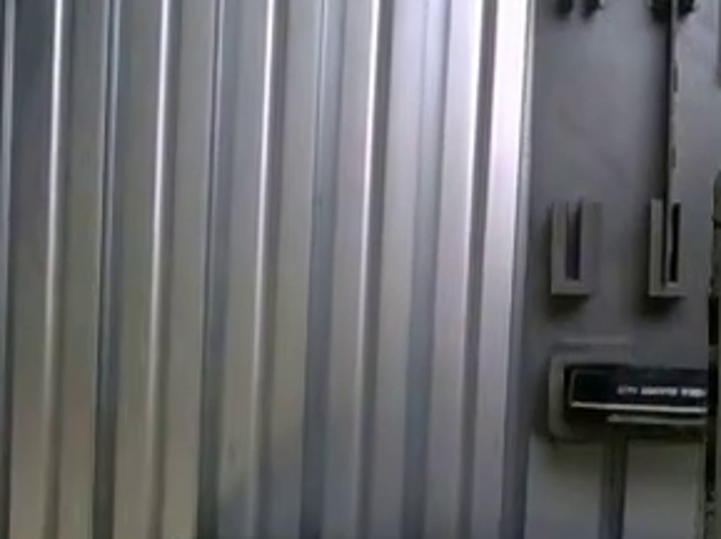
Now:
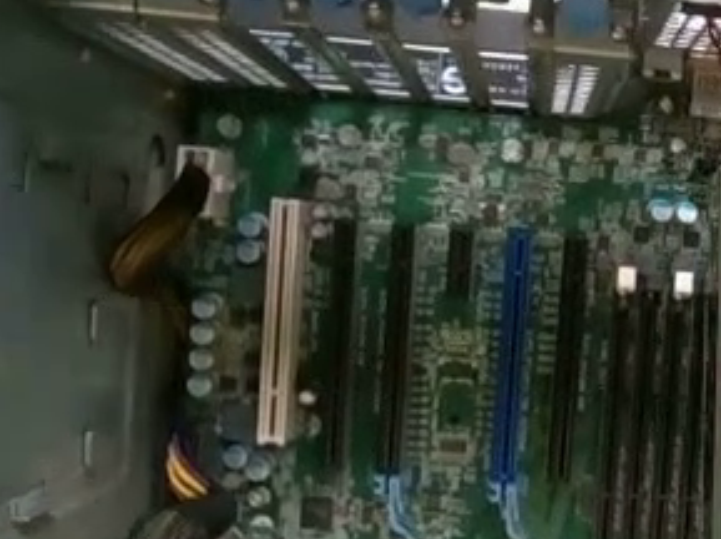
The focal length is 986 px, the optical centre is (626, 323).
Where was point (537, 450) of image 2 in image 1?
out of view
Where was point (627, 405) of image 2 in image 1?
out of view
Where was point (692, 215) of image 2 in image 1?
out of view
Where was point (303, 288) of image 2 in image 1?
out of view
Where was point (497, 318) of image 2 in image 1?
out of view
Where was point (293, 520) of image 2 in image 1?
out of view
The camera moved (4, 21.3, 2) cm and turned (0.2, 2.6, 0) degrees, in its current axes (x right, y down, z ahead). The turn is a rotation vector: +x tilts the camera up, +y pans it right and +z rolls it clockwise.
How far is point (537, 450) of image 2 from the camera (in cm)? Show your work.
Match in image 1: out of view, so can't triangulate
Depth ≈ 36.9 cm
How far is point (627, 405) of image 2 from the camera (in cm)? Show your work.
Match in image 1: out of view, so can't triangulate
Depth ≈ 36.8 cm
